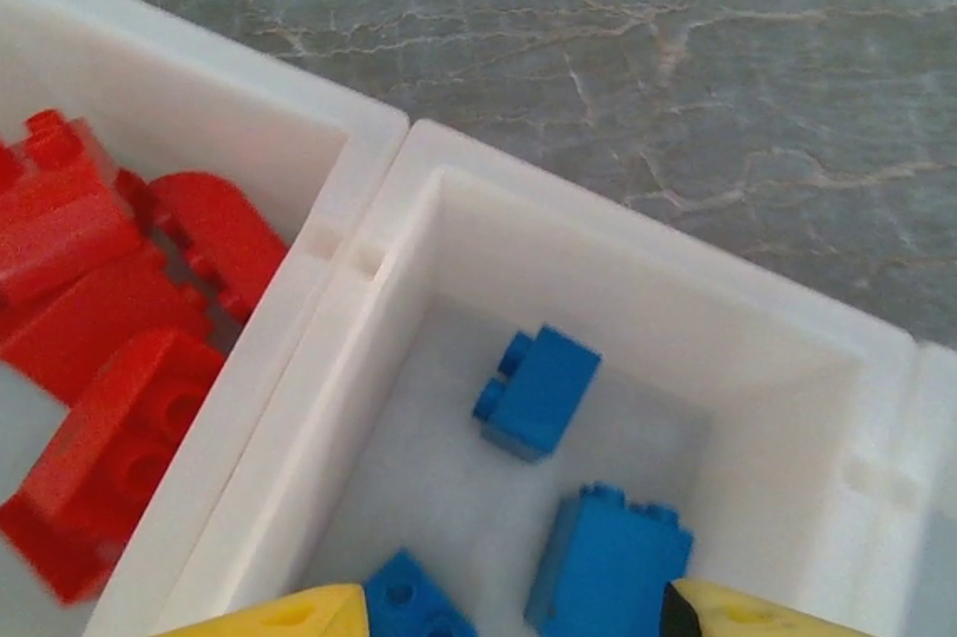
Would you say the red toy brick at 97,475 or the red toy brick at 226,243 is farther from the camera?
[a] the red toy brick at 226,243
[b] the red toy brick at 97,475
a
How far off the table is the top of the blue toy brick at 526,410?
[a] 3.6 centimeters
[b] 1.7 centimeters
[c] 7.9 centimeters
a
